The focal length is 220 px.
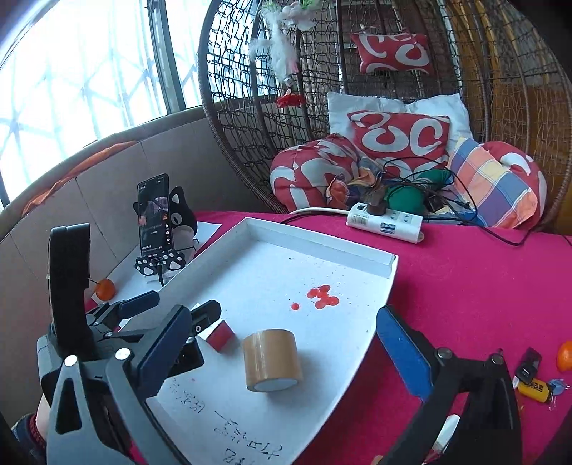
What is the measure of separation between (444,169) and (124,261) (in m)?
0.919

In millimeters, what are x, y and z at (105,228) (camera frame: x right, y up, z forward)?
(-396, 30, 372)

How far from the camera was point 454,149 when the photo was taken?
474 millimetres

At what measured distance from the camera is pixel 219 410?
16.4cm

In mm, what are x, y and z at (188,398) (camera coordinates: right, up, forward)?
(-102, -168, 175)

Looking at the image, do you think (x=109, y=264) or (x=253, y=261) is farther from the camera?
(x=109, y=264)

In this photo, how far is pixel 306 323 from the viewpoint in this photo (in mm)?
236

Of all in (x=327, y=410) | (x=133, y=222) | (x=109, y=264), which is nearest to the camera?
(x=327, y=410)

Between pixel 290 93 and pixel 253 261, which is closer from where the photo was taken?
pixel 253 261

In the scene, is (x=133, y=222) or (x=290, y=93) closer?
(x=133, y=222)

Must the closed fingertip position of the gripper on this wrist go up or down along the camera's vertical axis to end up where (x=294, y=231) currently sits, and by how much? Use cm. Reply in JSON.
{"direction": "up", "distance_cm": 5.1}

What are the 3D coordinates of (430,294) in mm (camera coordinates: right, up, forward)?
(182, -65, 225)

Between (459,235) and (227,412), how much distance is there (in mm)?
413

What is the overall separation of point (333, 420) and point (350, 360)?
0.065 m

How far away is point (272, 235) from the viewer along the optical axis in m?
0.352

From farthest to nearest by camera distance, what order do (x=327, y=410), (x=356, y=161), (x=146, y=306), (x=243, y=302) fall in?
(x=356, y=161)
(x=243, y=302)
(x=146, y=306)
(x=327, y=410)

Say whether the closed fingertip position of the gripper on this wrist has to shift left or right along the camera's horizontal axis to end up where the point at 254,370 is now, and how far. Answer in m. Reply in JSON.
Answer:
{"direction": "left", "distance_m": 0.026}

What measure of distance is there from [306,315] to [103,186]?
1.581 feet

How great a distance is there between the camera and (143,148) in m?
0.431

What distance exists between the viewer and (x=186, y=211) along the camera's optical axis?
0.381 meters

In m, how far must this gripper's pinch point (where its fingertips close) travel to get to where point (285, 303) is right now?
0.140

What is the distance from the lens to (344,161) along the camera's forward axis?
52.1cm

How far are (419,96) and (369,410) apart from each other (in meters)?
1.030

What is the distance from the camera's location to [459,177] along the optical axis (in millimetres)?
430

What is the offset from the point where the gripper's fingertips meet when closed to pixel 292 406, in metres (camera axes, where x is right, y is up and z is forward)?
(0.006, -0.115, 0.033)

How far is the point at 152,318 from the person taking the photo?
0.819ft

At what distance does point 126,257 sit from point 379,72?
3.592 ft
